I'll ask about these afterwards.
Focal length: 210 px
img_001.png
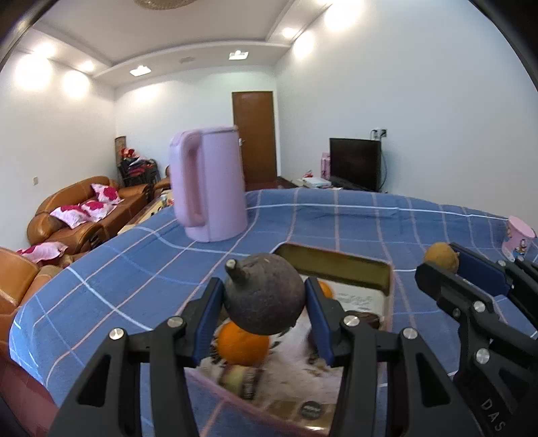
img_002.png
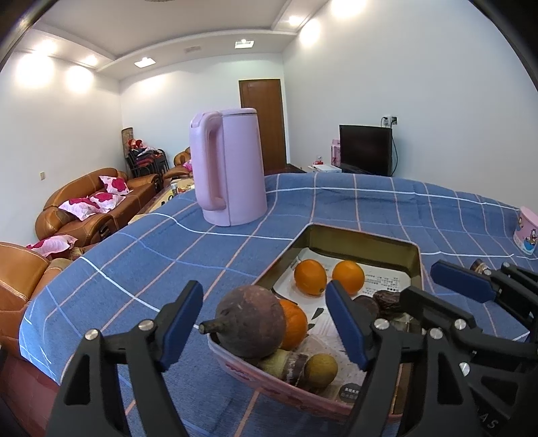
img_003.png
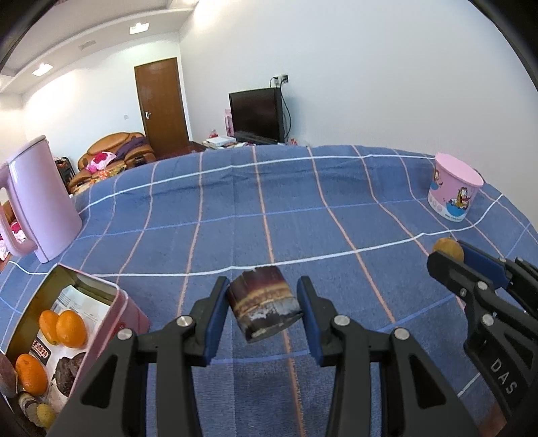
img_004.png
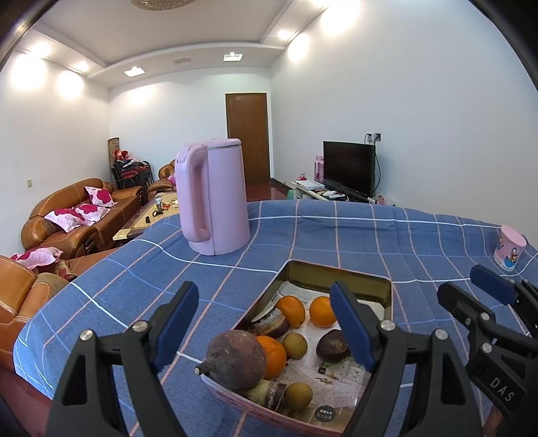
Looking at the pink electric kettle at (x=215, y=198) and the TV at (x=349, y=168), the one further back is the TV.
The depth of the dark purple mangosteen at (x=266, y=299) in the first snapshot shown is 96 mm.
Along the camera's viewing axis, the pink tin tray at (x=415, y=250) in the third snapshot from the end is 192 mm out.
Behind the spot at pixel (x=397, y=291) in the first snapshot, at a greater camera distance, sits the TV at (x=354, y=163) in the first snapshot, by 1446 mm.
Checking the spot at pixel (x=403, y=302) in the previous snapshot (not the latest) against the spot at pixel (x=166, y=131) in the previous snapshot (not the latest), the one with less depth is the spot at pixel (x=403, y=302) in the previous snapshot (not the latest).
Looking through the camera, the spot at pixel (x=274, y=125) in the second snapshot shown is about 3939 mm away.
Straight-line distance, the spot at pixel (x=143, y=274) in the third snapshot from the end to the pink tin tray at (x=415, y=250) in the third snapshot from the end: 355 mm.
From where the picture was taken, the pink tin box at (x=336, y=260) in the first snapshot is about 244 mm away.
